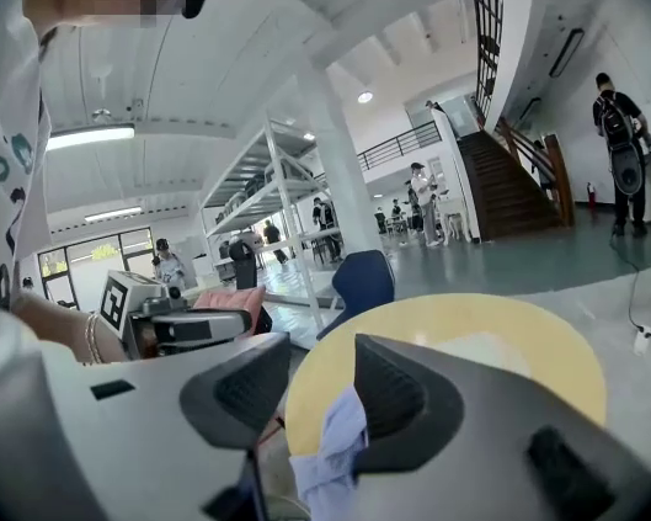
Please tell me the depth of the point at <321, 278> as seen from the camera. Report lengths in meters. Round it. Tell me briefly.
Somewhere near 1.7 m.
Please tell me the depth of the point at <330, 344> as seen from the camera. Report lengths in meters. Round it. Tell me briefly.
Somewhere near 0.5 m.
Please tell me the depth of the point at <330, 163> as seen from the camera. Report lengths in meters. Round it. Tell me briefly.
Somewhere near 1.4 m.
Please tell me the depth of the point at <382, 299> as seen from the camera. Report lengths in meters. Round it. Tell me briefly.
Somewhere near 1.2 m.
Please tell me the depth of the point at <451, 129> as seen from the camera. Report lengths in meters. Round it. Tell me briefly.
Somewhere near 2.1 m.
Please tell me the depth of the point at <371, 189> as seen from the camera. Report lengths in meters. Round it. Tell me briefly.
Somewhere near 7.4 m.
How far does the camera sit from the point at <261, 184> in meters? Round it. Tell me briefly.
About 1.5 m.
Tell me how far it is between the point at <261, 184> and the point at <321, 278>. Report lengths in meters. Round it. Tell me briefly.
About 1.0 m, straight-line.
